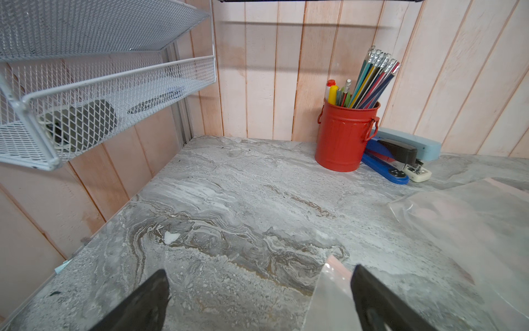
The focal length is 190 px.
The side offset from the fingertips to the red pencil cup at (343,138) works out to 14.2cm right.
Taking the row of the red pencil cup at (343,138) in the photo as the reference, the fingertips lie below it.
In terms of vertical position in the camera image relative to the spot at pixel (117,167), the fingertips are further down.
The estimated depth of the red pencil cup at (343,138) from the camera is 31.4cm.
